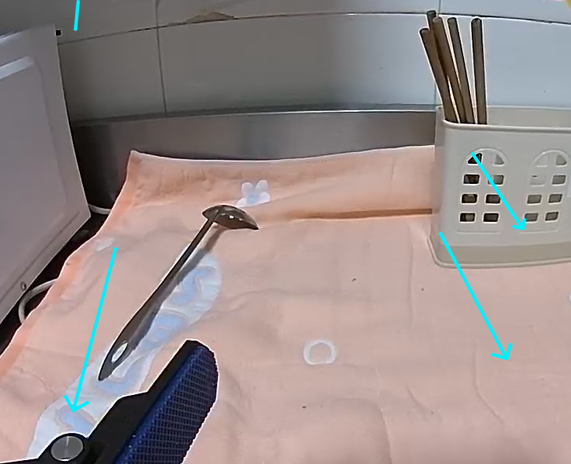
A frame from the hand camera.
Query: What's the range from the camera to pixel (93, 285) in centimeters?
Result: 44.7 centimetres.
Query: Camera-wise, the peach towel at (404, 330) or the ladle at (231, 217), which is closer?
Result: The peach towel.
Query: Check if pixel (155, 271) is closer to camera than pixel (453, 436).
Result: No.
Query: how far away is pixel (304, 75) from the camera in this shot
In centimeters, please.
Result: 53.4 centimetres.
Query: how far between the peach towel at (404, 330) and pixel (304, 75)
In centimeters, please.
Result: 31.7 centimetres.
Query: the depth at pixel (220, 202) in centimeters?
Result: 57.4 centimetres.
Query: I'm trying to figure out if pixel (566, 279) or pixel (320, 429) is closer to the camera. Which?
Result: Pixel (320, 429).
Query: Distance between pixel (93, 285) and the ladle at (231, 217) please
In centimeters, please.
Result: 16.5 centimetres.
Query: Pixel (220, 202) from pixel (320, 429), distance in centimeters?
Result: 33.8 centimetres.
